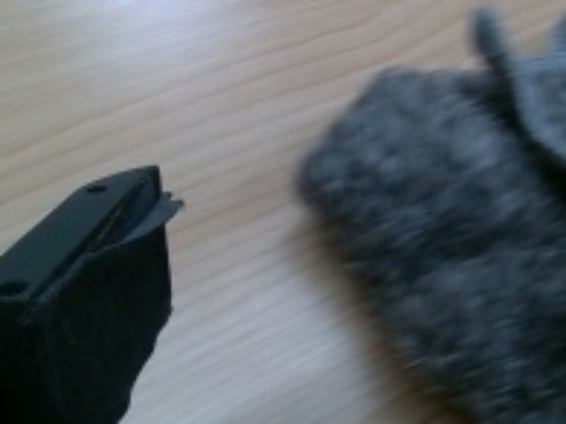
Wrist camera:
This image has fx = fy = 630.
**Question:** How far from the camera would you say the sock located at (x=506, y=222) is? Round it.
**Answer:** approximately 0.13 metres

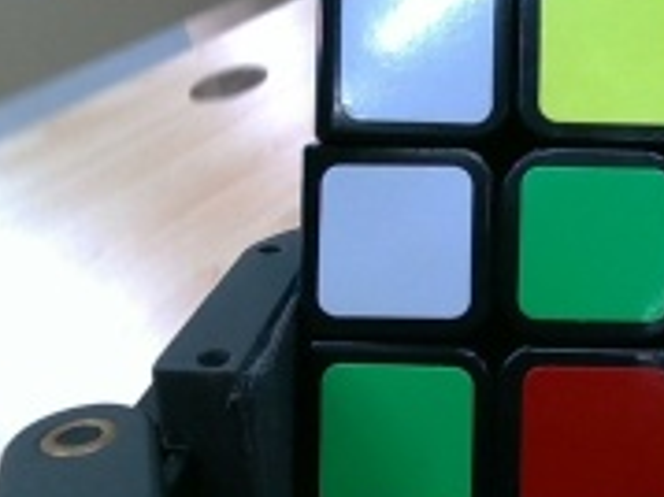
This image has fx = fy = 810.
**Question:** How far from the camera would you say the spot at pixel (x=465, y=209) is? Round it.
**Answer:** approximately 0.08 metres

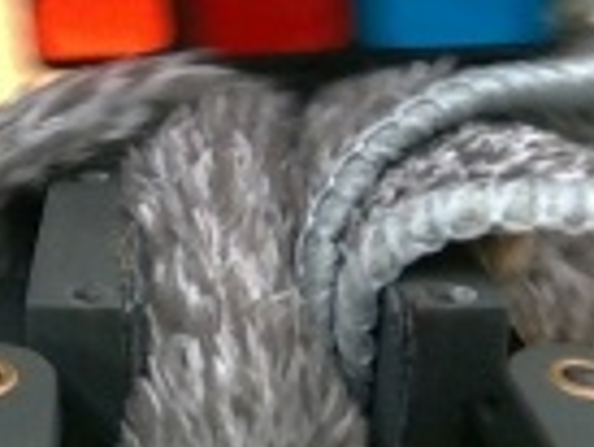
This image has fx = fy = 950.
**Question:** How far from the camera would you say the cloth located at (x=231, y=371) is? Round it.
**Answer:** approximately 0.08 metres

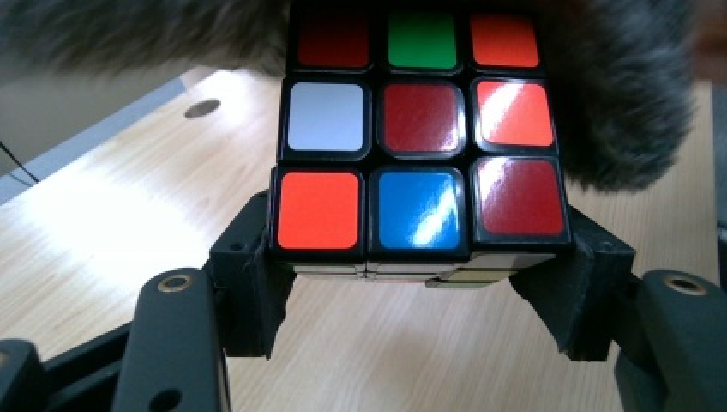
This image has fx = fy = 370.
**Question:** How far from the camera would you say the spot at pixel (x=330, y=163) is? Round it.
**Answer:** approximately 0.08 metres

